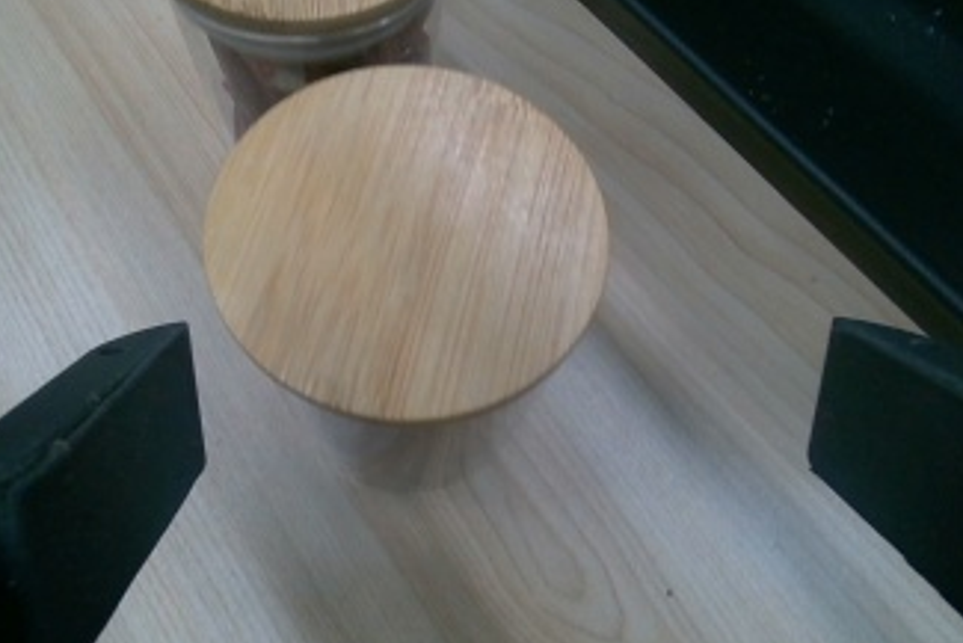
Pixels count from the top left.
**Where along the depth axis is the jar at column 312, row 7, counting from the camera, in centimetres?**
Approximately 12.7 centimetres.

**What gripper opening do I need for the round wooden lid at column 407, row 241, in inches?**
Approximately 2.6 inches.

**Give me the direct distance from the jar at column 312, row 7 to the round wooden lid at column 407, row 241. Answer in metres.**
Approximately 0.056 metres.

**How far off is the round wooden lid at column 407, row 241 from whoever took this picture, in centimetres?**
Approximately 10.6 centimetres.

